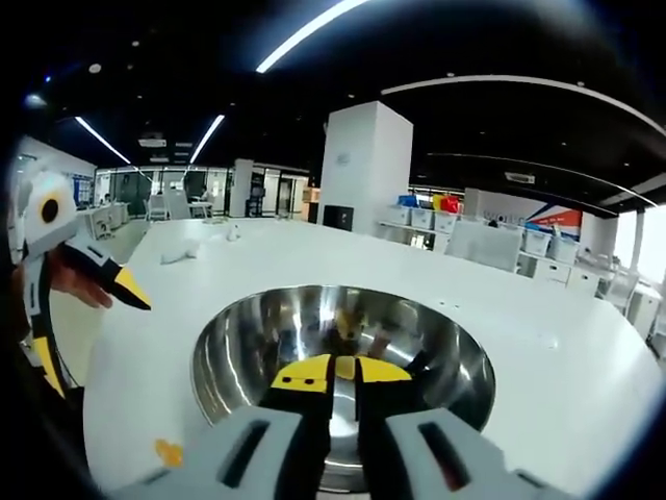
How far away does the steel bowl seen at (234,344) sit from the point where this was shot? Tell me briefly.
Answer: Looks like 5.7 in.
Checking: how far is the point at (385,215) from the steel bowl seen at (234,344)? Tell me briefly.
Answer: 111.6 in or so.
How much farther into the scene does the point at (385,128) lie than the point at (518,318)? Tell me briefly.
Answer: Something like 94.6 in.
